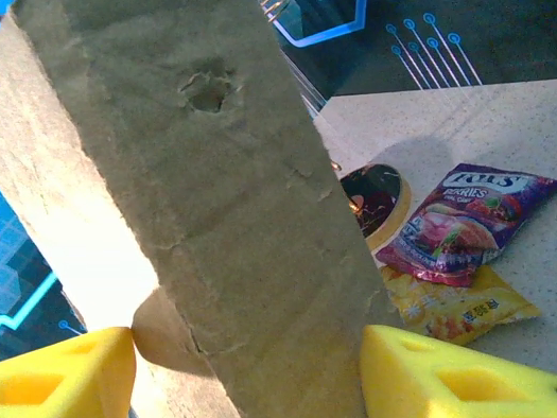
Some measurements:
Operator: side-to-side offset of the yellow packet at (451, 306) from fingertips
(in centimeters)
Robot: Right: 19.5 cm.
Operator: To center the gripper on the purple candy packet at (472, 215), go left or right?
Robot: Right.
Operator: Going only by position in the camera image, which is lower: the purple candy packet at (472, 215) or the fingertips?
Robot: The fingertips.
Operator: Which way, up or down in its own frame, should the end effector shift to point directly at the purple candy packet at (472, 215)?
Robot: Down.
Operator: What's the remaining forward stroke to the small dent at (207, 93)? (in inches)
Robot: Around 0.6 in.
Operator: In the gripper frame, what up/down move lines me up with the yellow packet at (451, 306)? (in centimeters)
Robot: Down: 19.3 cm.
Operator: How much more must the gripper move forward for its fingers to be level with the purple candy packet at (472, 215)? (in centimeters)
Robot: Around 28.7 cm.
